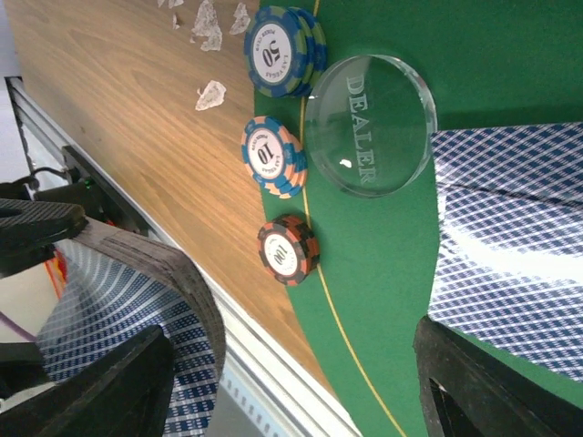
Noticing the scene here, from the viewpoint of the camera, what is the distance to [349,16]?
14.7cm

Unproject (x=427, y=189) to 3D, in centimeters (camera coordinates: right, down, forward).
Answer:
(5.6, -1.3, 14.9)

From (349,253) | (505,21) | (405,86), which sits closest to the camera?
(505,21)

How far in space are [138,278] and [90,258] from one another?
0.023 meters

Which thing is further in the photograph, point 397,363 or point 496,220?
point 397,363

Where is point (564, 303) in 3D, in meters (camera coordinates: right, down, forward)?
(0.096, 0.030, 0.124)

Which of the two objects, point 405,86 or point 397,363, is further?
point 397,363

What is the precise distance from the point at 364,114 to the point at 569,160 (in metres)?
0.073

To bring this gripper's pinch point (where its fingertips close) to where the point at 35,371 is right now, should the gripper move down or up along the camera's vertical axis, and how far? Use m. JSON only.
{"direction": "down", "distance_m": 0.027}

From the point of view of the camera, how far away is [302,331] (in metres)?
0.242

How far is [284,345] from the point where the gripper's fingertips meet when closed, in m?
0.181

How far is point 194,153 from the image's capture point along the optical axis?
0.867 ft

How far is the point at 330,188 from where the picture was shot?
18.4 cm

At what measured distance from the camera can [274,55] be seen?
16.7 centimetres

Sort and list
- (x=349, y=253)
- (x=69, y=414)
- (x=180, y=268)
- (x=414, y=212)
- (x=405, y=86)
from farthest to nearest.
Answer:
(x=349, y=253), (x=414, y=212), (x=405, y=86), (x=180, y=268), (x=69, y=414)

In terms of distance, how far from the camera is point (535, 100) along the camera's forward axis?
114 mm

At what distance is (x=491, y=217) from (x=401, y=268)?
0.051 metres

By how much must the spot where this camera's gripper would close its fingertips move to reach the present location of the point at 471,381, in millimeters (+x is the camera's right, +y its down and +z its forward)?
(36, 0, -23)

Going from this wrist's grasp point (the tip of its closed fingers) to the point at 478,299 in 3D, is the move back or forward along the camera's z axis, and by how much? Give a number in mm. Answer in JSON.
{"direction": "forward", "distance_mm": 49}

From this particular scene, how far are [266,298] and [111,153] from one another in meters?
0.240

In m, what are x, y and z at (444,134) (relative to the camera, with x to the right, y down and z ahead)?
(0.055, -0.031, 0.128)

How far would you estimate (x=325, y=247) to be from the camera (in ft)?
0.659

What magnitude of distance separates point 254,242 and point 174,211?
107 mm

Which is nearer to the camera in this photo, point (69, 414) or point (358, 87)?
point (69, 414)

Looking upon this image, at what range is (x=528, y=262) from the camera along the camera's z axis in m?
0.128

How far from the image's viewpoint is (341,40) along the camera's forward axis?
0.503 feet
